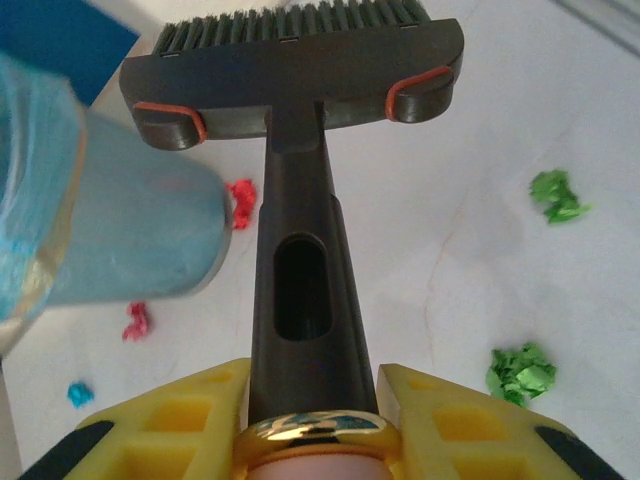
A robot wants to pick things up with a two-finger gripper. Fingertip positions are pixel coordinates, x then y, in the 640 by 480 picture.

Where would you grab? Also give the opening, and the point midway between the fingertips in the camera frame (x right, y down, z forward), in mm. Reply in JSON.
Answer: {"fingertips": [[480, 352], [567, 387]], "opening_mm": 72, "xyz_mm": [182, 116, 349]}

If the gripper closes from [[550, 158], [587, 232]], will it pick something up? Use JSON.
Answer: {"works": true}

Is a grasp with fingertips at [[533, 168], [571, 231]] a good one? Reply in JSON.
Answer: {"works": true}

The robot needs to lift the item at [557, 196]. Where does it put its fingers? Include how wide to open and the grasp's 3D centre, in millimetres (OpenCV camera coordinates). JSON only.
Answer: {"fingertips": [[524, 210], [586, 184]], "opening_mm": 53, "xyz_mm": [215, -38, 354]}

